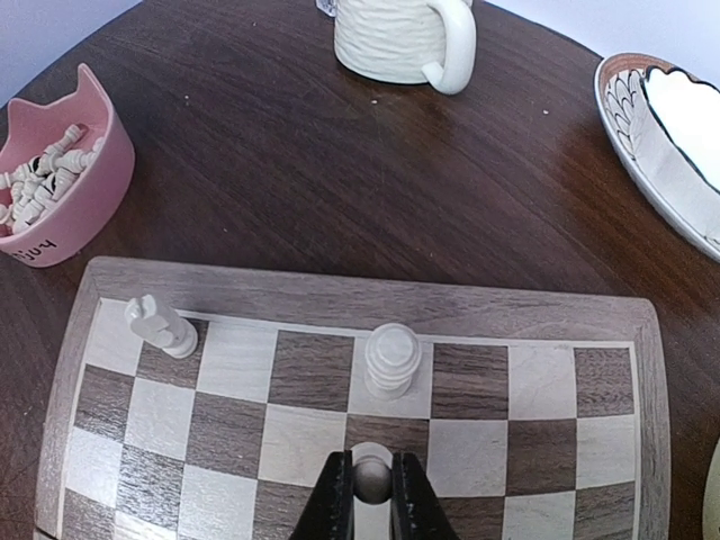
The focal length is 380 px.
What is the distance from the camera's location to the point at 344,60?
24.8 centimetres

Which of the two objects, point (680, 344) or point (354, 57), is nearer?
point (680, 344)

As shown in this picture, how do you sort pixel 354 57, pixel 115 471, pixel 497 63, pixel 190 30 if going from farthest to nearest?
1. pixel 190 30
2. pixel 497 63
3. pixel 354 57
4. pixel 115 471

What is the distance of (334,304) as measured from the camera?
0.501 ft

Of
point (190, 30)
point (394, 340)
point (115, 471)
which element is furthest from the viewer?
point (190, 30)

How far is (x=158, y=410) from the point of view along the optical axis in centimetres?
13.2

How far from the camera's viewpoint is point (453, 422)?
13.1 cm

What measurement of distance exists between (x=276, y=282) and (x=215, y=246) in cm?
5.9

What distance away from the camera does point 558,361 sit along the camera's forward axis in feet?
0.459

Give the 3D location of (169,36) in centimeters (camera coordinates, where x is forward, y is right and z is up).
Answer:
(30.0, -19.7, 23.1)

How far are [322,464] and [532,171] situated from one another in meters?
0.196

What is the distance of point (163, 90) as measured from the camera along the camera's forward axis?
257mm

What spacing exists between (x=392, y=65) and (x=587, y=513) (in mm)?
270

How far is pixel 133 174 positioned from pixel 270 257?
4.90 inches

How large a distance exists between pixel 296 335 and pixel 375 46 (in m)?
0.189

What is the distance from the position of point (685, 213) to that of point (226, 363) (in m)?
0.253

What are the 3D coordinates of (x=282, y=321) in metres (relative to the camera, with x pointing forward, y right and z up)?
(0.150, -0.033, -0.022)

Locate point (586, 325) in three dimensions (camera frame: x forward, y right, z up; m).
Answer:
(0.146, 0.096, -0.026)

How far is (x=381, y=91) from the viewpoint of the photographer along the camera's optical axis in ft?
0.804

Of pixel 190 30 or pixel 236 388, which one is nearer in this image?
pixel 236 388

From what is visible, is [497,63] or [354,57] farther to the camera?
[497,63]

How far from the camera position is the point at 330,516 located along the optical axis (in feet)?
0.206

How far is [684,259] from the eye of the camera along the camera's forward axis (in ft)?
0.614
